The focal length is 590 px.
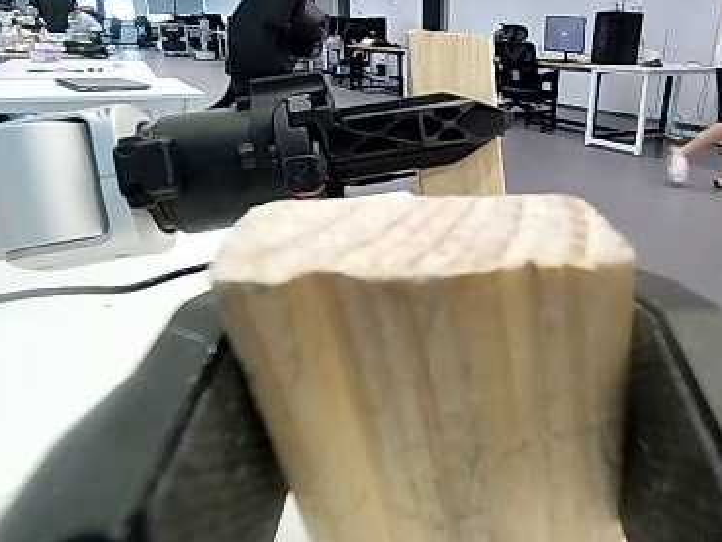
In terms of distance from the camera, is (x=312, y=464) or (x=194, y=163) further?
(x=194, y=163)

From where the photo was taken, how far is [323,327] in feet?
0.221

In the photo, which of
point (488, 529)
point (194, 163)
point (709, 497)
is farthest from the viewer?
point (194, 163)

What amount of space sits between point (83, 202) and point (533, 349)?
0.224 metres

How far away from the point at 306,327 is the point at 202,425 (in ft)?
0.047

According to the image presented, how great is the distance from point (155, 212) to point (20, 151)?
5.1 cm

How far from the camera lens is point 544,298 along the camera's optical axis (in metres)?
0.063

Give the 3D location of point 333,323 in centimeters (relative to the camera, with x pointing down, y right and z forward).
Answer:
(0.6, -0.3, 6.7)

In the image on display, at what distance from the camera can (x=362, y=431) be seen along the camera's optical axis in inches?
2.84

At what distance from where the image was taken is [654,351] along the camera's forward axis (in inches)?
2.53

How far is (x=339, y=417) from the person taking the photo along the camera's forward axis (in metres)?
0.072

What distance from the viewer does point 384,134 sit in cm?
23.2

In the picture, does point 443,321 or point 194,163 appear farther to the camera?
point 194,163

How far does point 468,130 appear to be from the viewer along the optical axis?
9.14 inches

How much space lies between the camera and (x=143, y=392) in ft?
0.221

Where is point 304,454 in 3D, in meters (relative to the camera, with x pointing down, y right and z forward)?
(0.023, -0.007, 0.077)

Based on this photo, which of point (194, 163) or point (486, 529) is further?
point (194, 163)

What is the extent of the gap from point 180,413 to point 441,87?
0.205m

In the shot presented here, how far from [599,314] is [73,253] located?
0.239 meters

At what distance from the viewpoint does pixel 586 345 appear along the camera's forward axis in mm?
65

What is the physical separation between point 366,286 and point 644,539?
0.046 meters

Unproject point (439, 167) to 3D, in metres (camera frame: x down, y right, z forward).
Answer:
(-0.042, 0.032, 0.237)

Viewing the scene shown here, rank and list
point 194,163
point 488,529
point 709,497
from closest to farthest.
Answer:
point 709,497 < point 488,529 < point 194,163
